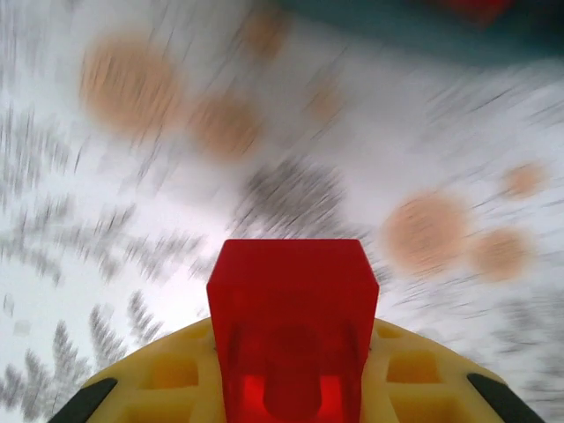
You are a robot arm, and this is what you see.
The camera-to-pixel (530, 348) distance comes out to 18.3 centimeters.
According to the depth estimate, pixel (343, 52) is 14.5 centimeters from the camera.
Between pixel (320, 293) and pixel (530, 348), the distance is 18.3 centimeters.
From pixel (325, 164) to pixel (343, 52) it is 4.8 centimeters.
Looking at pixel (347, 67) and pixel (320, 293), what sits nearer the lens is pixel (320, 293).
